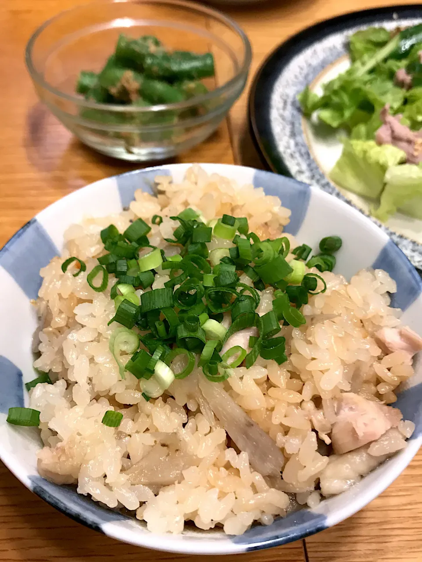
the cooked white rice near (x=179, y=411) grip opening	10 centimeters
the green okra piece near (x=179, y=66) z-depth	28 centimeters
